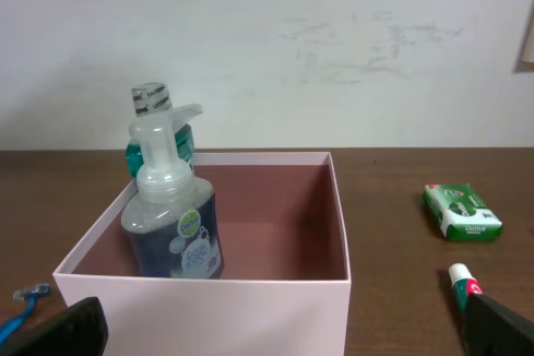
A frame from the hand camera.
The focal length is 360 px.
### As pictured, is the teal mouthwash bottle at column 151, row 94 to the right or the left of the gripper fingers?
left

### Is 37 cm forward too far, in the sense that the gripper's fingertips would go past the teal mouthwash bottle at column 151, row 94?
yep

